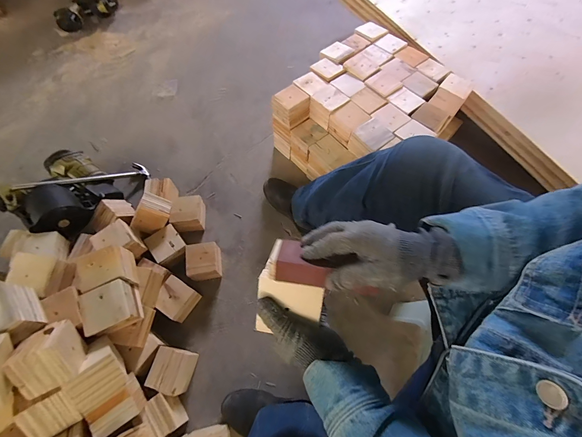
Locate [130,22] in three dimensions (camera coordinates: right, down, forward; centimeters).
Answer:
(-86.2, -105.2, 151.7)

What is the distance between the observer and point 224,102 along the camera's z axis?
125.3 centimetres

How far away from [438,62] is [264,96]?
69.4 centimetres

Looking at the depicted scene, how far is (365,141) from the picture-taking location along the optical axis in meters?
0.83

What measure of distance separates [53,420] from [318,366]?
606 mm

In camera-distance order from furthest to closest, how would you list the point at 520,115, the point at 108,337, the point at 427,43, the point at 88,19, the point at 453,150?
the point at 88,19 > the point at 427,43 > the point at 520,115 > the point at 108,337 > the point at 453,150

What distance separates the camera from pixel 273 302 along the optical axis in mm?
399

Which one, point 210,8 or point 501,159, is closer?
point 501,159

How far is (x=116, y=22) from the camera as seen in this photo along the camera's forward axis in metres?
1.51

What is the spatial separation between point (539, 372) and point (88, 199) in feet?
3.57

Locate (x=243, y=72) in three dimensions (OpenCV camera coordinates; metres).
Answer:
(-0.223, -0.687, 1.335)

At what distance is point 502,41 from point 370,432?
149.6 cm

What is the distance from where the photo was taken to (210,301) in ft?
2.82

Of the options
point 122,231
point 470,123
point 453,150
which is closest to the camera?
point 453,150

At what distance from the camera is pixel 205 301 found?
86.2cm

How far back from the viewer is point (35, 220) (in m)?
0.79

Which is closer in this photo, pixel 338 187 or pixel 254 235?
pixel 338 187

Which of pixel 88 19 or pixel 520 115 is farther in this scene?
pixel 88 19

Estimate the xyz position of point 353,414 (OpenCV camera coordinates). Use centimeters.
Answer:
(6.8, 21.3, 30.7)

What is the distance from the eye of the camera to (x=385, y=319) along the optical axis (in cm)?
84.7

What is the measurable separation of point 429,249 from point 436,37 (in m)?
1.21

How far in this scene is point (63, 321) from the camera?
59.7 centimetres

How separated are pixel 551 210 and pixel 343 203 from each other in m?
0.41
